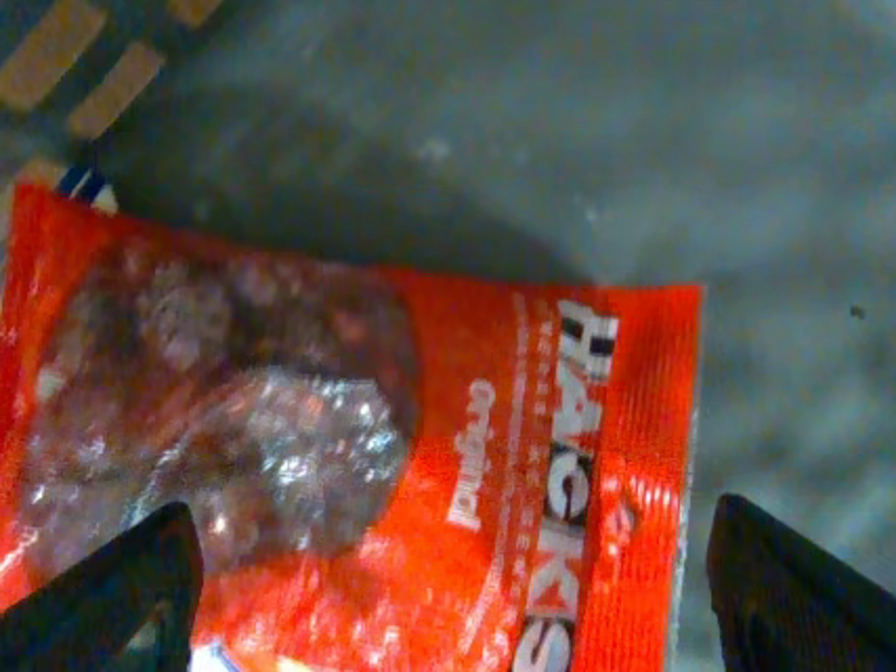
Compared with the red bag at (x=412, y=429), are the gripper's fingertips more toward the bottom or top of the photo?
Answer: The gripper's fingertips are nearer the bottom of the photo than the red bag at (x=412, y=429).
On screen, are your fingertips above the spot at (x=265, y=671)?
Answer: Yes.
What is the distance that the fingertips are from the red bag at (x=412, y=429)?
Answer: It measures 4.7 centimeters.
